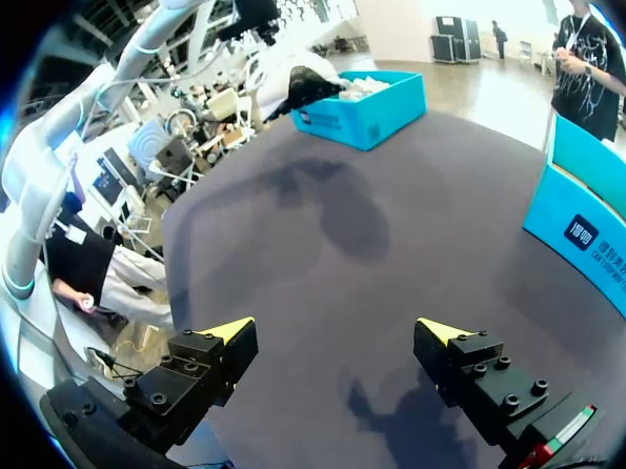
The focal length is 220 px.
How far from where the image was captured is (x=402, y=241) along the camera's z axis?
344 mm

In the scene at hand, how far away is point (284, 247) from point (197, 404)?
0.384 meters

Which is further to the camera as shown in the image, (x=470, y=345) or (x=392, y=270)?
(x=392, y=270)

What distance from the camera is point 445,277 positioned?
0.915ft

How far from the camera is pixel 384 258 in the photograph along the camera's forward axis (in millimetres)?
339

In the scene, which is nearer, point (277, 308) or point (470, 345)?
point (470, 345)

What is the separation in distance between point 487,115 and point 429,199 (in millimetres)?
2665

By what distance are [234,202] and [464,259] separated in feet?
1.917

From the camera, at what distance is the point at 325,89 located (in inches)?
7.12

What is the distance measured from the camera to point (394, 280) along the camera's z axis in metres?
0.310

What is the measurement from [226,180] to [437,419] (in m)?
0.838

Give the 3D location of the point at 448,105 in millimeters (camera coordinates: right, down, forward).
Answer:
(1662, -1676, 2069)

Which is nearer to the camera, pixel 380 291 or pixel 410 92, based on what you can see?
pixel 380 291

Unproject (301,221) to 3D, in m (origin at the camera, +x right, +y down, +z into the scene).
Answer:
(-0.024, -0.027, 0.457)

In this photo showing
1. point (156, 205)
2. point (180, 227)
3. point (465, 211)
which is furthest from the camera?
point (156, 205)

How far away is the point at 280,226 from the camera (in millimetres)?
473

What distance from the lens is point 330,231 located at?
0.412 meters

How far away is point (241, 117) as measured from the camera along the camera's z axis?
2.259 m

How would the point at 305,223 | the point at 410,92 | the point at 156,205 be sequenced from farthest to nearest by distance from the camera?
the point at 156,205 > the point at 410,92 > the point at 305,223

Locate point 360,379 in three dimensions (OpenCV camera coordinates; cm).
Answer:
(5.8, 19.0, 24.2)

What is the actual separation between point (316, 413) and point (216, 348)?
0.846 ft

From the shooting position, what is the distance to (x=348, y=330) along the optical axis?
290mm

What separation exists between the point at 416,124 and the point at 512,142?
0.298 m
